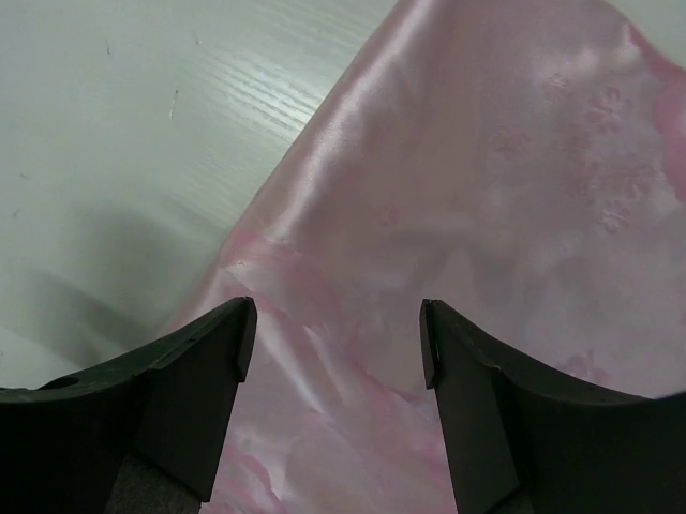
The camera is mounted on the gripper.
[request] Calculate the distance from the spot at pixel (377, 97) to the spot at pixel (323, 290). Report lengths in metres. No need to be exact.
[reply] 0.10 m
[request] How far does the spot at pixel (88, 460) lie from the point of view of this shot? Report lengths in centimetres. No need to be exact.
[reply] Around 6 cm.
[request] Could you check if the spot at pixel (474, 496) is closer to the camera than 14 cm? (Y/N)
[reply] Y
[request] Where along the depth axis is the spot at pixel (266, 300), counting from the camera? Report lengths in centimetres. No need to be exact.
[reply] Estimated at 23 cm.
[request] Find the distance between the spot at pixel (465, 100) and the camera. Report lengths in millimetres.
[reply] Roughly 190 mm from the viewpoint.
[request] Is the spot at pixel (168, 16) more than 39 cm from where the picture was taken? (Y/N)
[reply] N
